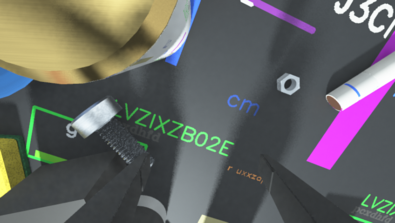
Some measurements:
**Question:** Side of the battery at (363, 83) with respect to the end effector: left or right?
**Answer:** right

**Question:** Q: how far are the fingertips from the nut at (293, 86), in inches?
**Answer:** 4.1 in

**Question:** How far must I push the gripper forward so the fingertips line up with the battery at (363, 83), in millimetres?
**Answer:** 35 mm

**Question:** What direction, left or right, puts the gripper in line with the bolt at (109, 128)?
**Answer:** left

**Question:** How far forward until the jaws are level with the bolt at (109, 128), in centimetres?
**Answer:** 2.7 cm

